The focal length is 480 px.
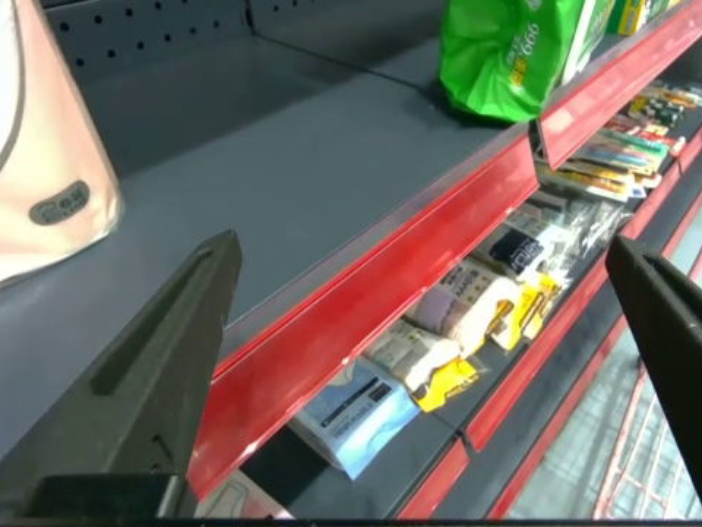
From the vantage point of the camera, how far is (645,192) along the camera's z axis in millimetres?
931

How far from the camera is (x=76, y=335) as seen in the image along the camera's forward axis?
0.686ft

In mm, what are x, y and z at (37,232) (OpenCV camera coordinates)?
(-139, -14, 225)

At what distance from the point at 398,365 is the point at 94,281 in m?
0.450

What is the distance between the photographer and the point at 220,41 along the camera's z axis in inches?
18.14

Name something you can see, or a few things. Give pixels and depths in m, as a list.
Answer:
- grey shelf (361, 161): 0.288 m

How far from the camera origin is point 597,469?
0.996 meters

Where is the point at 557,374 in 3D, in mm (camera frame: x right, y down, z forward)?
(456, 244, 1019)

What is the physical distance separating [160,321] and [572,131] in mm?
339

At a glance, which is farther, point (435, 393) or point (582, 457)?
point (582, 457)

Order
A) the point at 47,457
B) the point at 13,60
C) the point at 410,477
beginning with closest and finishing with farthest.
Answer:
the point at 47,457
the point at 13,60
the point at 410,477

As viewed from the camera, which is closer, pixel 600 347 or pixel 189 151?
pixel 189 151

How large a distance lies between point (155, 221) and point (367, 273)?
0.116 m

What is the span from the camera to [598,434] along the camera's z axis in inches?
41.25

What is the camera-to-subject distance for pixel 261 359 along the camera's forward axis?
0.201 metres

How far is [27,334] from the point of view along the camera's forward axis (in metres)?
0.212

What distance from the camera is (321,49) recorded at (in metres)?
0.439

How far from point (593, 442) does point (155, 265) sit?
110.1 cm
